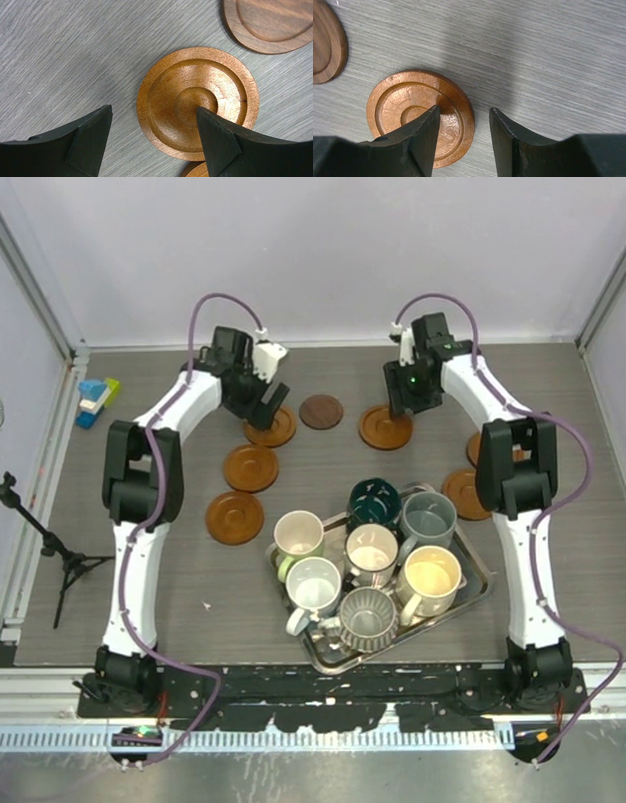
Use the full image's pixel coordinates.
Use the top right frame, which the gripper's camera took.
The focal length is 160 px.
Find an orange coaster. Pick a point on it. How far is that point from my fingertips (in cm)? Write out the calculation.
Where the fingertips would meet: pixel (464, 109), depth ≈ 14.9 cm
Orange coaster: pixel (394, 103), depth ≈ 15.2 cm
Ahead = object depth - fingertip depth = 15.2 - 14.9 = 0.3 cm
Right of the fingertips ≈ -6.7 cm
Down from the fingertips ≈ -0.6 cm
Straight-line distance = √(ahead² + right² + down²) = √(0.3² + (-6.7)² + (-0.6)²) = 6.7 cm
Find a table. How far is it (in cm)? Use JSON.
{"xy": [553, 55], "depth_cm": 13.1}
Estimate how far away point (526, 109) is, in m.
0.150
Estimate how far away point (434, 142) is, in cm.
12.4
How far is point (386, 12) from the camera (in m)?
0.133
